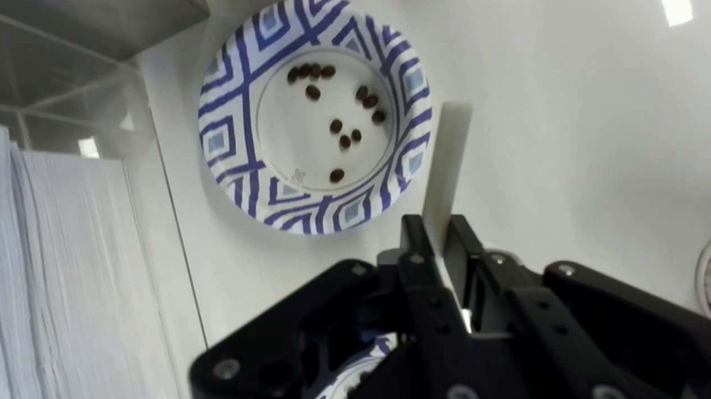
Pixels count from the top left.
1. Figure out the depth difference between the spot at pixel (x=596, y=150) and the closer white spoon at (x=448, y=154)
No need to be exact. Answer in a sentence.
Depth-wise, the spot at pixel (x=596, y=150) exceeds the white spoon at (x=448, y=154) by 99 millimetres.
2. Can you tell if the blue-and-white paper bowl at (x=223, y=141) is more than 540 millimetres away from the camera?
no
3. The spot at pixel (x=418, y=121) is how far from the camera? No need to be exact. Answer in a sentence.
Seen from the camera, the spot at pixel (x=418, y=121) lies at a depth of 246 millimetres.
4. Let me know the depth of the spot at pixel (x=137, y=255). No need to be exact. Answer in a sentence.
From the lens, the spot at pixel (x=137, y=255) is about 305 millimetres away.
5. From the camera, how far is the spot at pixel (x=183, y=373)? No need to be exact. Answer in a sentence.
The spot at pixel (x=183, y=373) lies at roughly 315 millimetres from the camera.
6. Is it the case that the spot at pixel (x=549, y=335) lies farther from the camera than the spot at pixel (x=660, y=275)?
no
7. distance camera the spot at pixel (x=228, y=183)
No need to be exact. Answer in a sentence.
The distance between the lens and the spot at pixel (x=228, y=183) is 266 millimetres.
